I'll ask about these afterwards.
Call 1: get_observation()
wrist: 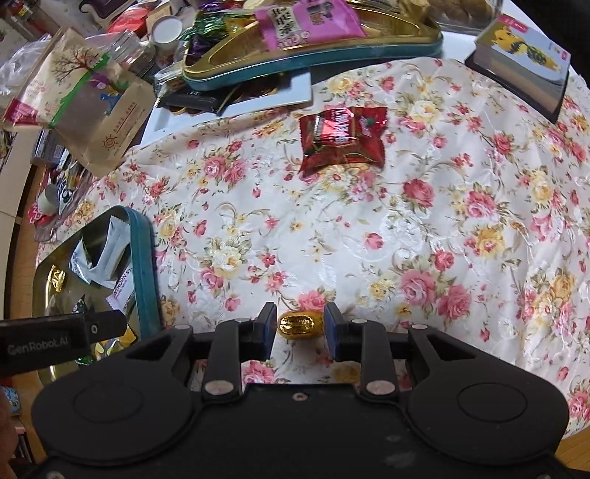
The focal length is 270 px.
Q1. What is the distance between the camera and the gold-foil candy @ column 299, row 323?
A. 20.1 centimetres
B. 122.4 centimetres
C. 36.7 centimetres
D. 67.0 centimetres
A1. A

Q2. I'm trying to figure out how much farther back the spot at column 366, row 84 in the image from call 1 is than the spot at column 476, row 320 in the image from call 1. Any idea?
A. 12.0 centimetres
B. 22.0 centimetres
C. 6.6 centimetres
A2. C

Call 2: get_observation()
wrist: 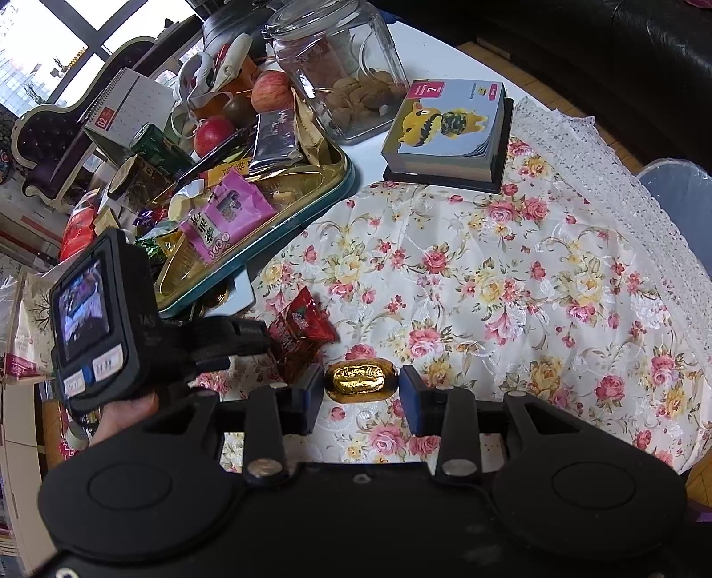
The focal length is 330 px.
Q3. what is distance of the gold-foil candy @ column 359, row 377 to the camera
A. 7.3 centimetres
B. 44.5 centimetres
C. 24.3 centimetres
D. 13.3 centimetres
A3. D

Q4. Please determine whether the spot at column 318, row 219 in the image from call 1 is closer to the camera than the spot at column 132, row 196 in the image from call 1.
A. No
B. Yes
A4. B

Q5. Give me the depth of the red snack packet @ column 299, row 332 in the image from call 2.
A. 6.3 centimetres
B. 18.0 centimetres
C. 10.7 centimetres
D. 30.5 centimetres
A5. D

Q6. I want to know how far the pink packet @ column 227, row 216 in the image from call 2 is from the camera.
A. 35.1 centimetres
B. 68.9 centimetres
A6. A

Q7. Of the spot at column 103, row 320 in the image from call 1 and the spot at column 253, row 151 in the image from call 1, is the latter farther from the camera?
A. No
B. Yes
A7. B

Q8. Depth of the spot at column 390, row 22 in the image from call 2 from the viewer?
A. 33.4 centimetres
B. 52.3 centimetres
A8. B

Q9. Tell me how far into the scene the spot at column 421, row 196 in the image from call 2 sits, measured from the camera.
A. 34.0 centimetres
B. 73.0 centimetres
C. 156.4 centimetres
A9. A

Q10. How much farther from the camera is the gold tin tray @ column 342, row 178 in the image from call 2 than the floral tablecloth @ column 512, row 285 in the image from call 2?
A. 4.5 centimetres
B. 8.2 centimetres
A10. B

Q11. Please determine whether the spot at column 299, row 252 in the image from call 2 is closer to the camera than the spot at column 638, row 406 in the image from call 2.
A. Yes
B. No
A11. B

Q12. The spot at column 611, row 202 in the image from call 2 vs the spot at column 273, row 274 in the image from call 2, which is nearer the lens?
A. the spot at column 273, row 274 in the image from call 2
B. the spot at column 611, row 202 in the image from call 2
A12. B

